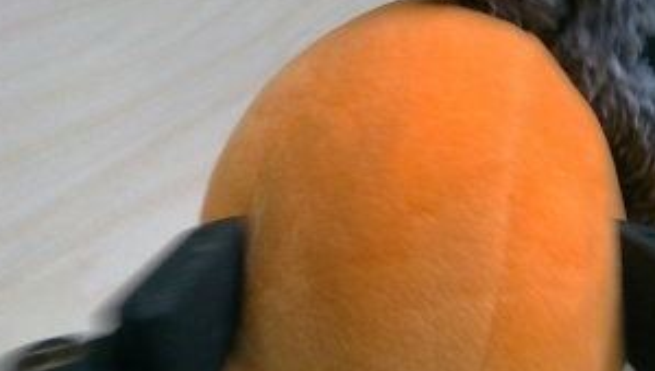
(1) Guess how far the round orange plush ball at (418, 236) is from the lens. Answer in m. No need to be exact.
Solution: 0.07
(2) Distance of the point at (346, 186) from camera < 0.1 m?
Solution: yep
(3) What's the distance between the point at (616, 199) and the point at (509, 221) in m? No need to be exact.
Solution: 0.03
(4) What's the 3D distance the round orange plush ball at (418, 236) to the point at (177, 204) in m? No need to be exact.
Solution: 0.16
